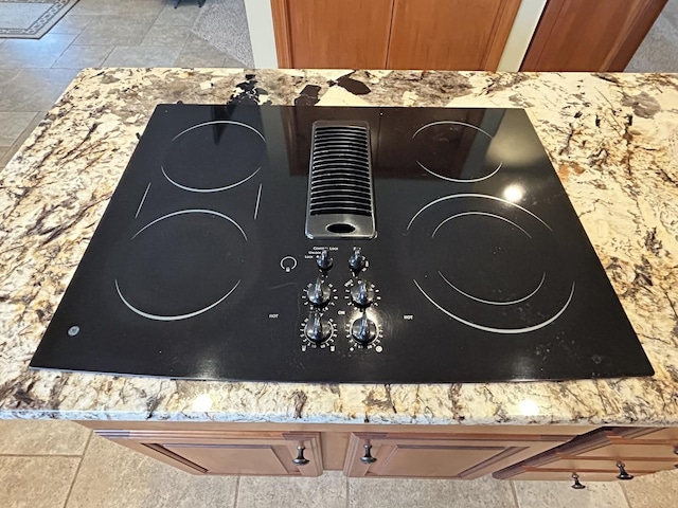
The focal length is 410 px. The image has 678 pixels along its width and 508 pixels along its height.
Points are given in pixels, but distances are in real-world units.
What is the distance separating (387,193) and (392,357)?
321 mm

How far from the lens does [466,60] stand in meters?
1.75

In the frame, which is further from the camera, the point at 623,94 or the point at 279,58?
the point at 279,58

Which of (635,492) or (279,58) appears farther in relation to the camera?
(279,58)

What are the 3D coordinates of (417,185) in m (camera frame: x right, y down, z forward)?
(0.15, -0.13, 0.76)

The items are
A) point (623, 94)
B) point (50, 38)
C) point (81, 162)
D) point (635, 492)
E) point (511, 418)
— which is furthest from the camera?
point (50, 38)

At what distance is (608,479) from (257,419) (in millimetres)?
1040

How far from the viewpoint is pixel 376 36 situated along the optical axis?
166 cm

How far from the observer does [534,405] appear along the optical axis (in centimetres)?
52

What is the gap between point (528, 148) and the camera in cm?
83

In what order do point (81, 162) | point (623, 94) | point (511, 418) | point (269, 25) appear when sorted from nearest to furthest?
point (511, 418), point (81, 162), point (623, 94), point (269, 25)

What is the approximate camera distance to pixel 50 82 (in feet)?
8.69

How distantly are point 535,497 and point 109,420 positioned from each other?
1.28 meters

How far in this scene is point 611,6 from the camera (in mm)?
1575

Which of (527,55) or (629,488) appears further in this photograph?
(527,55)

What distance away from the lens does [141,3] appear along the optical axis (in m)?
3.50

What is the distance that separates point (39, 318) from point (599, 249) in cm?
87

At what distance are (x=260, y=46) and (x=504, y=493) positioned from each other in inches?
75.6

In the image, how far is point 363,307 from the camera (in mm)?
583

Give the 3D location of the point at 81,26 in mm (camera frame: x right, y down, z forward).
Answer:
(-2004, -1765, 3152)

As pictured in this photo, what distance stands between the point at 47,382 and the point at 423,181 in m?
0.66

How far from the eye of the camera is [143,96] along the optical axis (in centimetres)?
95

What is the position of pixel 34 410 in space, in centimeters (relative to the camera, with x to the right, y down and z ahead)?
(-38, 20, 51)
